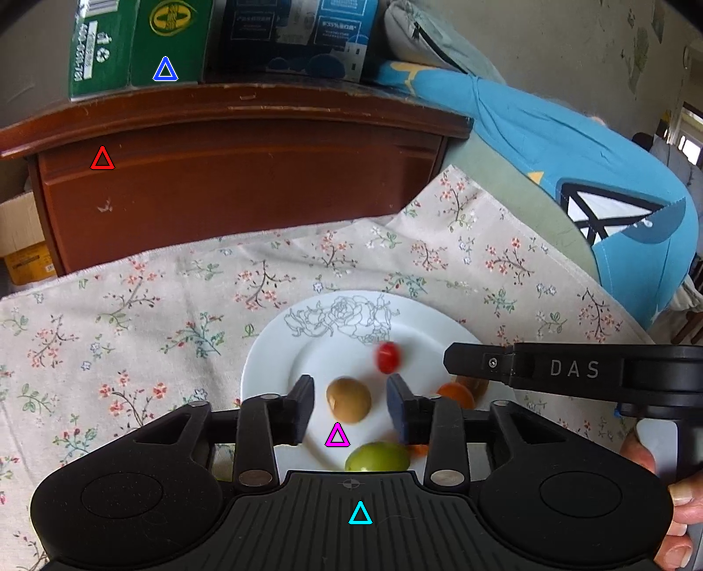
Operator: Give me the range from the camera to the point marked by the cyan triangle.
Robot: 5.1 centimeters
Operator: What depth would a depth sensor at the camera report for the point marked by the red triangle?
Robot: 19.0 centimeters
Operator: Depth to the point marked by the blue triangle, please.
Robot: 16.7 centimeters
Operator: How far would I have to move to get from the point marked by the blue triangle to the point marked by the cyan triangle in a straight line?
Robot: 27.9 centimeters
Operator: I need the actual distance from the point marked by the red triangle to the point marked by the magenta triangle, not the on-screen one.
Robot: 28.1 centimeters
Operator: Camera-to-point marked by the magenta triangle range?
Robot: 19.6 centimeters
